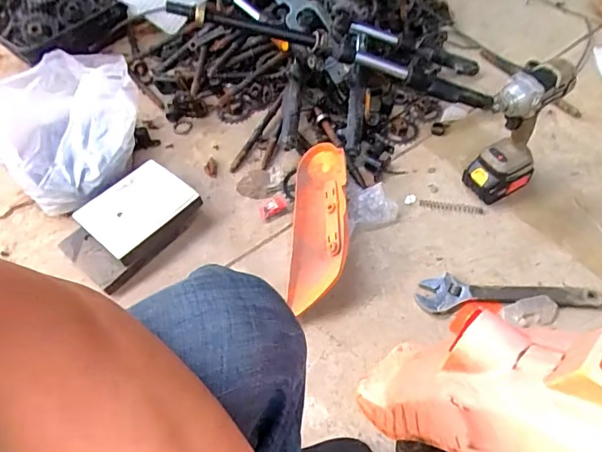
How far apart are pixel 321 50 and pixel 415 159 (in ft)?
0.978

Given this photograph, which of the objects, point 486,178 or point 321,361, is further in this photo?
point 486,178

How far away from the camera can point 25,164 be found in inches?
35.62

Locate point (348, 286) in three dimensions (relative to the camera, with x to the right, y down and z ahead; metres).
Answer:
(0.084, 0.105, 0.807)

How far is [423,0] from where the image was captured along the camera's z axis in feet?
4.243

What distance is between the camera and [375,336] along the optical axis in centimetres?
73.9

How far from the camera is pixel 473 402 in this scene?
1.127 ft

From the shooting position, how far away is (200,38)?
3.663 ft

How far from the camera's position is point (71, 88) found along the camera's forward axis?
102.1 centimetres

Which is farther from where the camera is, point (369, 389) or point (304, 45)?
point (304, 45)

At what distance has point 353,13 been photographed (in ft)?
3.220

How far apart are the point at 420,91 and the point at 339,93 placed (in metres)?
0.175

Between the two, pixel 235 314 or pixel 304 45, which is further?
pixel 304 45

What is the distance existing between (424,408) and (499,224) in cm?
54.2

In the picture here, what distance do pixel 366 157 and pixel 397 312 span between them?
1.106 ft

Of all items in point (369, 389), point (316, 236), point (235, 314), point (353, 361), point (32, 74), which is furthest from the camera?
point (32, 74)

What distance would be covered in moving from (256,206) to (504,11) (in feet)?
2.988

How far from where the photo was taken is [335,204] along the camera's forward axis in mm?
853

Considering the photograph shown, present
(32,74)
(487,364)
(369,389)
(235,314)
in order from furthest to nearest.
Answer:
(32,74)
(369,389)
(487,364)
(235,314)

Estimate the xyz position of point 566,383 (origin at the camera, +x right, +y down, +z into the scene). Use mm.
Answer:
(177, 105, 301)

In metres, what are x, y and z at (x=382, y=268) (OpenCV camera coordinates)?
(0.146, 0.077, 0.819)

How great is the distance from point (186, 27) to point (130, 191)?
1.535 ft

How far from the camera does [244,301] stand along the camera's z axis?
277 millimetres
